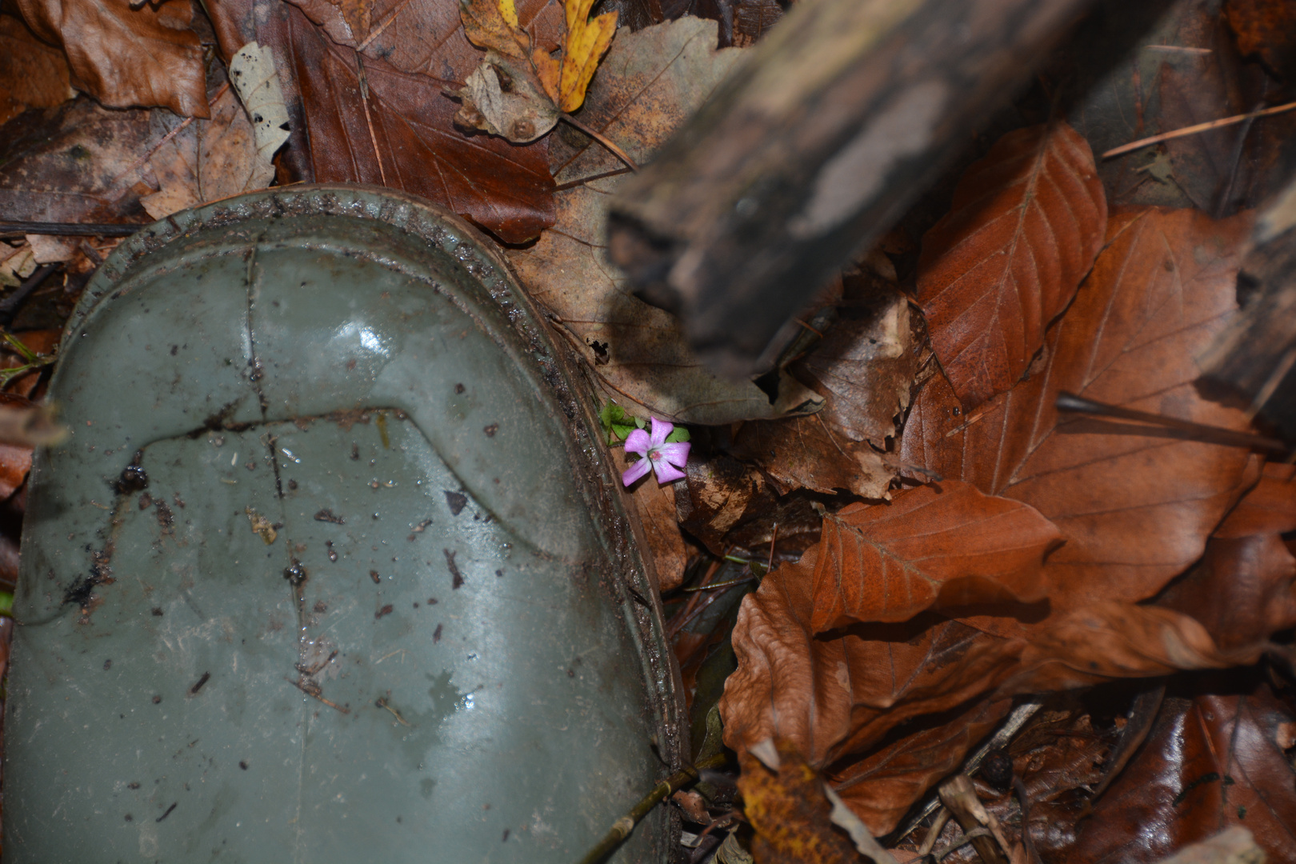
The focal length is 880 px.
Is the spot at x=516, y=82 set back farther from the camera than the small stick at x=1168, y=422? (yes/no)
Yes.

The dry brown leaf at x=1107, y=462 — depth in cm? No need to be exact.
~15 centimeters.

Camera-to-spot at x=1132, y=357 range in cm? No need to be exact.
~15 centimeters.

